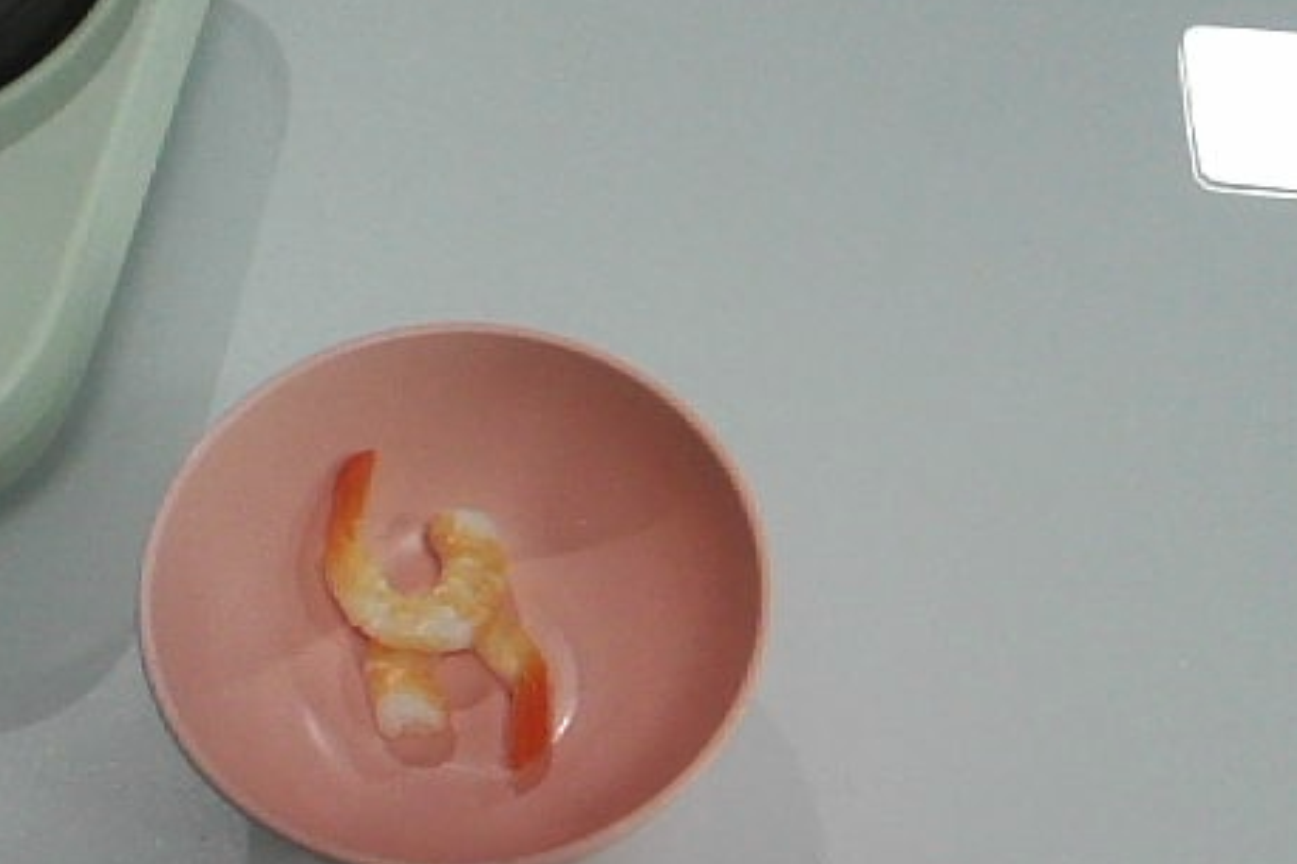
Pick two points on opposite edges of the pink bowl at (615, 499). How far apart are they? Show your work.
True size ≈ 13.2 cm
Opposite edges: (140, 604), (766, 604)
Apparent size = 766 − 140 = 626 px
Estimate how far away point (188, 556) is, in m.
0.308
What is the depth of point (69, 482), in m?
0.380
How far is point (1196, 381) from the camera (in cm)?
39.3
